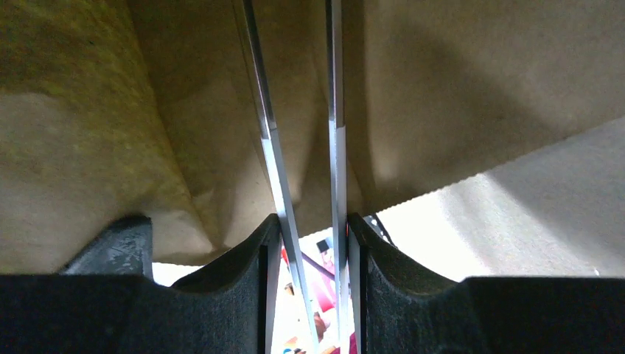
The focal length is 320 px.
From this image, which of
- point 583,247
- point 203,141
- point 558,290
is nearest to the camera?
point 558,290

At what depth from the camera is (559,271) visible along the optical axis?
111 millimetres

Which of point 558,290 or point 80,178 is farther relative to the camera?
point 80,178

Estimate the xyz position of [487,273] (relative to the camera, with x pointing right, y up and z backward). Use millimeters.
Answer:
(85, -46, -158)

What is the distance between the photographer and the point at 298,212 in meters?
0.137

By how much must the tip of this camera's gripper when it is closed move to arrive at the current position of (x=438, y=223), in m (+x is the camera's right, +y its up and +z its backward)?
(0.072, -0.009, -0.036)

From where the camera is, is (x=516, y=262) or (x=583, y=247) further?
(x=516, y=262)

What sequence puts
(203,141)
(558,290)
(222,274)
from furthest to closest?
(203,141), (222,274), (558,290)

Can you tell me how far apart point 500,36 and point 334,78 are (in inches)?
2.07

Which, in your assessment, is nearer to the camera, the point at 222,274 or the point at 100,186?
the point at 222,274

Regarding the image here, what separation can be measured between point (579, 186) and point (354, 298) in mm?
74

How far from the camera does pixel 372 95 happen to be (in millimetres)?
120

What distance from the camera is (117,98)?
10.7cm

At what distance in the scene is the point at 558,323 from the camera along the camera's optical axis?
0.103 feet

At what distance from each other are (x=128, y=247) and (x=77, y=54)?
65 mm

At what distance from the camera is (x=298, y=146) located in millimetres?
133

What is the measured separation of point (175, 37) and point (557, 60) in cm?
12.3

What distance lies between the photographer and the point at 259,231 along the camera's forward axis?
0.112 meters

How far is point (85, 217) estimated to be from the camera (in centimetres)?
10.7

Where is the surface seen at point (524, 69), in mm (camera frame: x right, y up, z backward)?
(57, 31, -87)

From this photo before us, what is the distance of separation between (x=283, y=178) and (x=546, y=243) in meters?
0.098

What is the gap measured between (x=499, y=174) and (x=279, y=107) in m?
0.087

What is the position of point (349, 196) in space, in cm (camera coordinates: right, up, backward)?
(1.3, -0.6, -13.7)

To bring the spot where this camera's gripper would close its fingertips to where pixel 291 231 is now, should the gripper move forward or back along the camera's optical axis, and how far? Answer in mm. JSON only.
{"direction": "back", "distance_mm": 19}

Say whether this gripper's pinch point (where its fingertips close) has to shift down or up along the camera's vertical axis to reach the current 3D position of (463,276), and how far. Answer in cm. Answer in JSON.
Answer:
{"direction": "down", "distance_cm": 4.0}

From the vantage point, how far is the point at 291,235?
131mm

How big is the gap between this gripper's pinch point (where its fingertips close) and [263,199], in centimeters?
2.6
